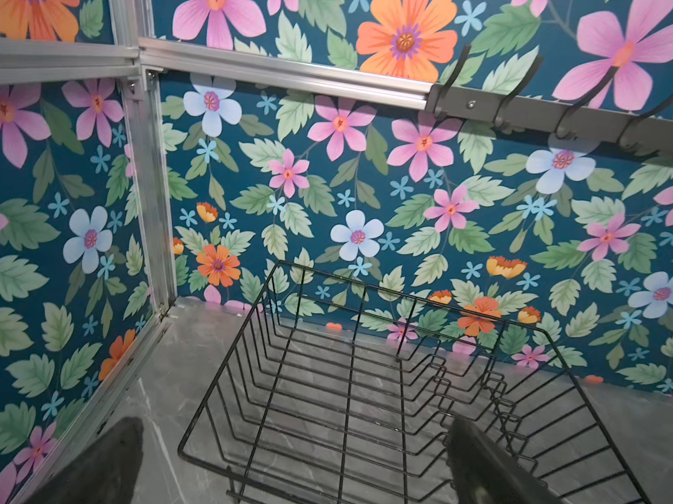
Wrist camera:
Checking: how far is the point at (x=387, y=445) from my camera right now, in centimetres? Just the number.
42.9

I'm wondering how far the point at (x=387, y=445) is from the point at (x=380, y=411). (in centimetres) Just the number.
5.3

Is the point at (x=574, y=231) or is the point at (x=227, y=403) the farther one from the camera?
point at (x=574, y=231)

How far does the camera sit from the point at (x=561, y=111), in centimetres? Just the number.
41.6

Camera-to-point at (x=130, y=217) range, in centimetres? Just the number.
47.1

